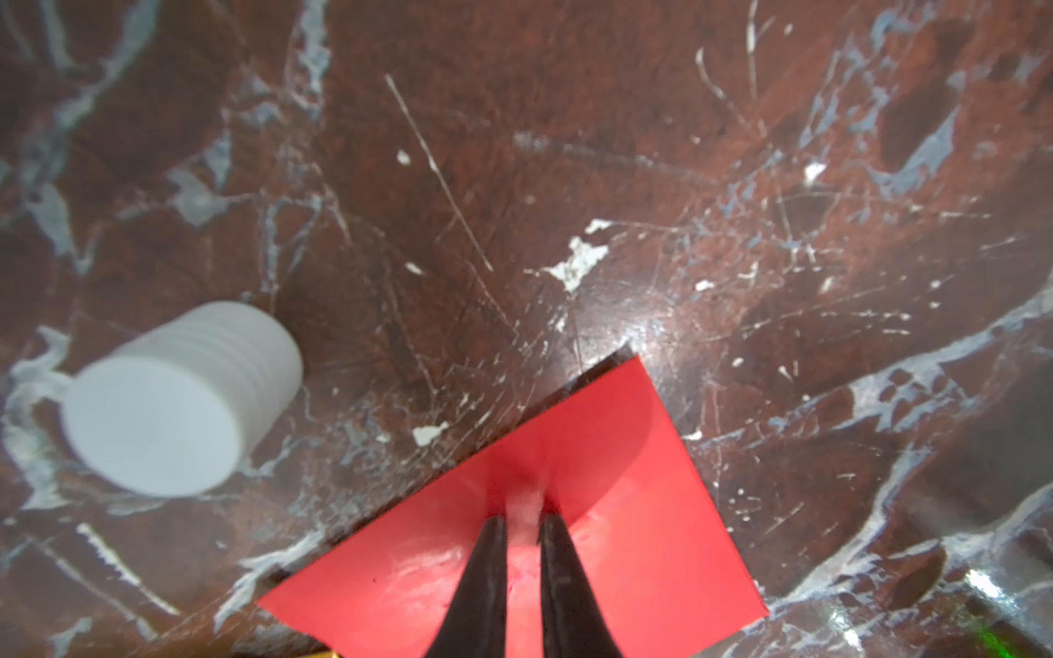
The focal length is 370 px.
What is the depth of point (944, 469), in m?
0.114
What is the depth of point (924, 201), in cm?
8.2
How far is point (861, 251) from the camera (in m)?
0.084
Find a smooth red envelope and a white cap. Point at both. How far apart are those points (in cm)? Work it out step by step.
Smooth red envelope: pixel (601, 458), depth ≈ 9.2 cm
White cap: pixel (170, 409), depth ≈ 5.4 cm
Offset across the image ≈ 7.3 cm
Depth offset = 9.2 − 5.4 = 3.8 cm
Total distance = √(offset across the image² + depth offset²) = √(7.3² + 3.8²) = 8.2 cm
